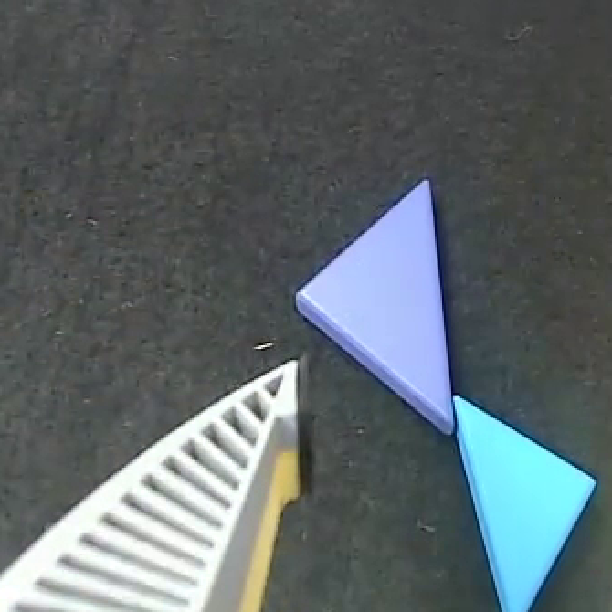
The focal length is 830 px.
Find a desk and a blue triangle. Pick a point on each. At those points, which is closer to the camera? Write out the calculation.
Desk: pixel (61, 28), depth ≈ 25.3 cm
Blue triangle: pixel (519, 501), depth ≈ 17.3 cm
Compare the depths: 17.3 < 25.3
Closer to the camera: blue triangle
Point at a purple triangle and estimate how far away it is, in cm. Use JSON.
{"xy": [386, 307], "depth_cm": 19.3}
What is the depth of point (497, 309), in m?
0.202
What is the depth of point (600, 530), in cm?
17.5
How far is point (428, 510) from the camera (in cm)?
17.7
